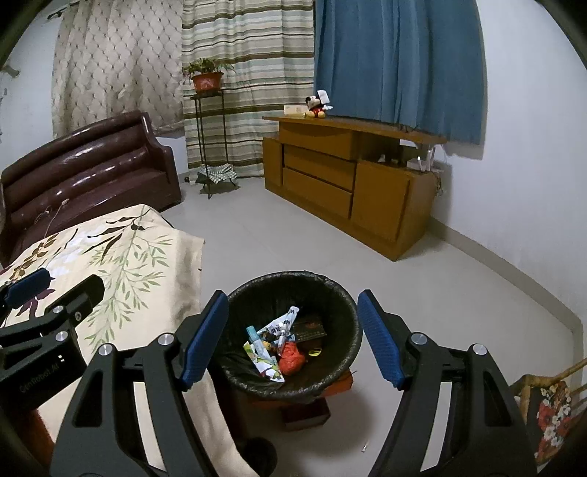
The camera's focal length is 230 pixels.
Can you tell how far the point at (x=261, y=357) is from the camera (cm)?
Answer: Somewhere near 36.9 cm.
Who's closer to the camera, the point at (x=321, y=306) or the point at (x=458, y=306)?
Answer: The point at (x=321, y=306) is nearer.
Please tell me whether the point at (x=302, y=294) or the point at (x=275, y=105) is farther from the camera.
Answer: The point at (x=275, y=105), I'd say.
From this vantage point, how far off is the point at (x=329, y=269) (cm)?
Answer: Its depth is about 117.3 cm.
